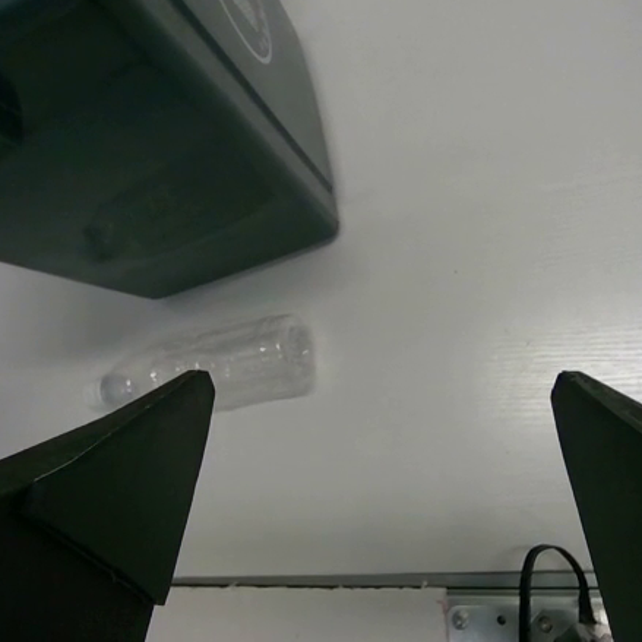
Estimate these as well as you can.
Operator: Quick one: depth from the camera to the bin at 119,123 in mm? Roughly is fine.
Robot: around 286 mm
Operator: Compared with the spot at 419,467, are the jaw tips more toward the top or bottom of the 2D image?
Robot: top
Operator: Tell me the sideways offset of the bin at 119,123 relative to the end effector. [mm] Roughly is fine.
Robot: 132 mm left
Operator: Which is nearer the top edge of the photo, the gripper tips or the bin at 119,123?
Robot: the bin at 119,123
